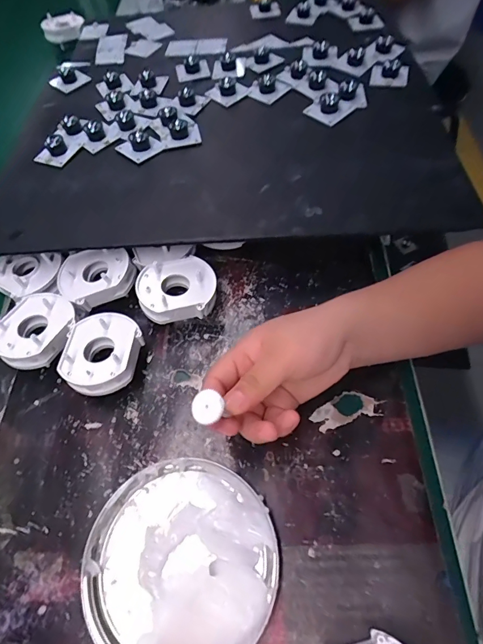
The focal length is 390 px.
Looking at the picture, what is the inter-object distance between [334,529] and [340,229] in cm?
24.2

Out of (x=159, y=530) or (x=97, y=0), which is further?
(x=97, y=0)

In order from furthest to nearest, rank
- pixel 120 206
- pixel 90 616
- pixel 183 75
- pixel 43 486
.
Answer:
1. pixel 183 75
2. pixel 120 206
3. pixel 43 486
4. pixel 90 616

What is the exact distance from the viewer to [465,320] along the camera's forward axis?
31.8 centimetres

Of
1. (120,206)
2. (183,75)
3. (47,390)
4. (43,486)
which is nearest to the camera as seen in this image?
(43,486)

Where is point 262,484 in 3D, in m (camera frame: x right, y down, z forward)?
(0.015, 0.122, 0.293)

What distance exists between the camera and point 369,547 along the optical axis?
0.875ft

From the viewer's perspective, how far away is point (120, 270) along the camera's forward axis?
36.5 cm

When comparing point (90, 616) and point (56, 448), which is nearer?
point (90, 616)

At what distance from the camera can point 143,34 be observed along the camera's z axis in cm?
62.5

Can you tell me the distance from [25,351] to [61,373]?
4.2 centimetres

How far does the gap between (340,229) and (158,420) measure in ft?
0.751

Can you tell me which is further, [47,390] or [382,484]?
[47,390]

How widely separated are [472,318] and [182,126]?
35.3 centimetres

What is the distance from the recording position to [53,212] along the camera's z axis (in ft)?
1.256

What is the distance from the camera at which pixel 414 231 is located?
34.9 centimetres

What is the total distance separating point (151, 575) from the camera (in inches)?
10.54

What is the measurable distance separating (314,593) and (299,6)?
2.551 feet

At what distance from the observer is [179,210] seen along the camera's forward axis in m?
0.370

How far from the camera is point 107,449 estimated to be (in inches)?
12.43

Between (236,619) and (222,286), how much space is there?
26.6cm

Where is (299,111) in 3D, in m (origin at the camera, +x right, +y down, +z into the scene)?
(0.068, -0.250, 0.464)

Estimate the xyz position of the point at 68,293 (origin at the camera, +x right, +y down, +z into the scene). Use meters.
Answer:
(-0.161, -0.027, 0.365)
